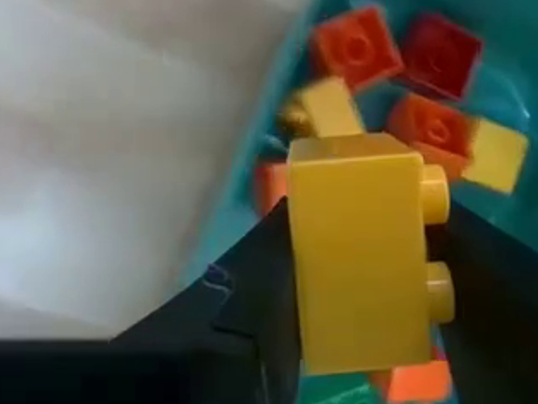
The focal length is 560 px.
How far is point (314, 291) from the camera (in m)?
0.09
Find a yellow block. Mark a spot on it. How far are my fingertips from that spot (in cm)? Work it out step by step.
Where the fingertips would meet: pixel (380, 225), depth ≈ 10.9 cm
Yellow block: pixel (496, 144), depth ≈ 26.7 cm
Forward = object depth − fingertip depth = 26.7 − 10.9 = 15.8 cm
Right of the fingertips ≈ 7.1 cm
Down from the fingertips ≈ -1.2 cm
Straight-line distance = √(forward² + right² + down²) = √(15.8² + 7.1² + (-1.2)²) = 17.4 cm
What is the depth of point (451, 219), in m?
0.09
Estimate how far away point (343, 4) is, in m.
0.26
